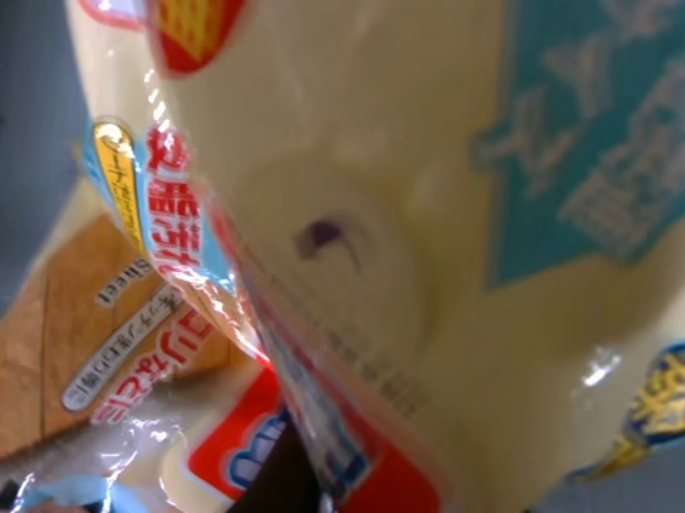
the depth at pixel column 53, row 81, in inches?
4.2 in
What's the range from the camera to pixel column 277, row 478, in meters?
0.063 m
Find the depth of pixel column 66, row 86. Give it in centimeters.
10.8 cm
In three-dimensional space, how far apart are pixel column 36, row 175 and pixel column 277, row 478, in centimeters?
10.1 cm
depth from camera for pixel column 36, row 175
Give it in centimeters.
11.9 cm
